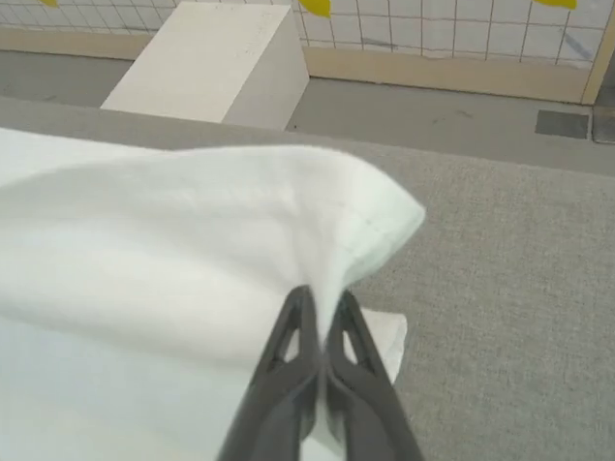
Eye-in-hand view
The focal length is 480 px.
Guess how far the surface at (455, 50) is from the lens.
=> 73.7 centimetres
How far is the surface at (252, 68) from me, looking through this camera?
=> 71.4 centimetres
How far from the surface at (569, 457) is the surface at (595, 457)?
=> 0.9 centimetres
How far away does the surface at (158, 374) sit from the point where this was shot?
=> 22.0 centimetres
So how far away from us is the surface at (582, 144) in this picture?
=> 69.0 centimetres
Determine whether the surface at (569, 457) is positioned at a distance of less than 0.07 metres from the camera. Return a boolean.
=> False
